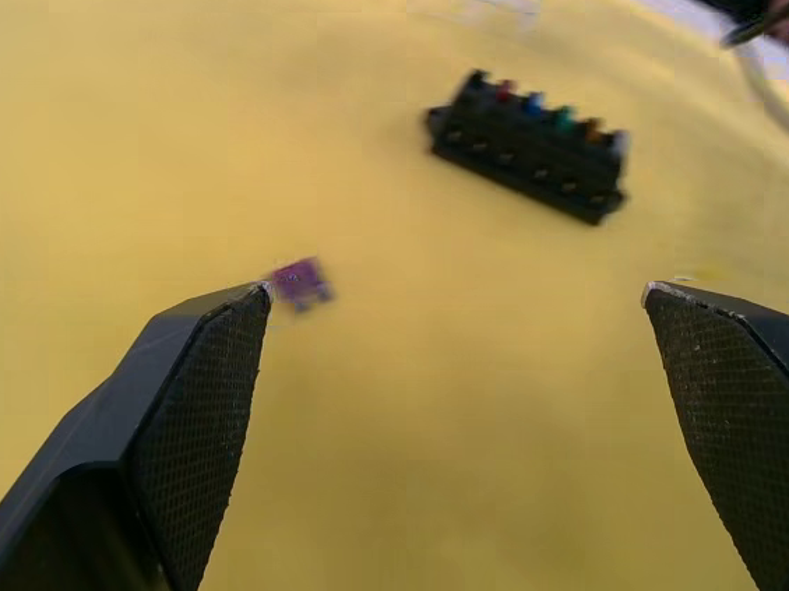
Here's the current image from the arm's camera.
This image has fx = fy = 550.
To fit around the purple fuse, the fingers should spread two centimetres.
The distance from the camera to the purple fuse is twenty-one centimetres.
